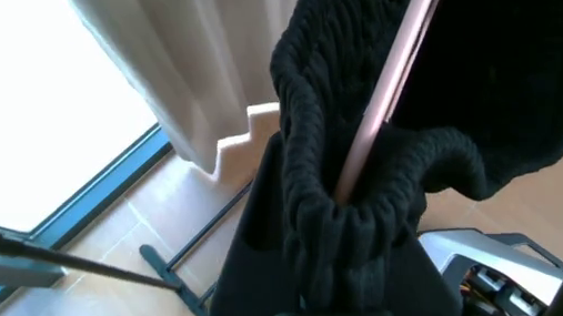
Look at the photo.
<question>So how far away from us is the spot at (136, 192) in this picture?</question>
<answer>around 1337 mm</answer>
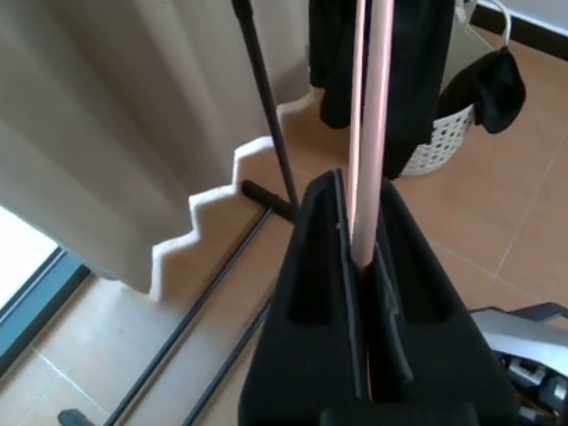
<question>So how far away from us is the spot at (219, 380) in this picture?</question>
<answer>around 1143 mm</answer>
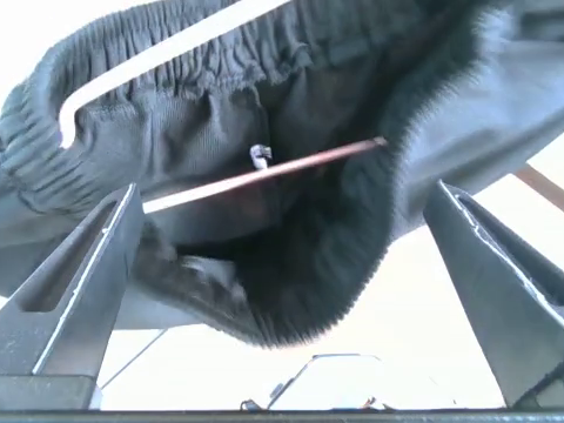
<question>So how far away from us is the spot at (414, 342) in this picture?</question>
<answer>around 1223 mm</answer>
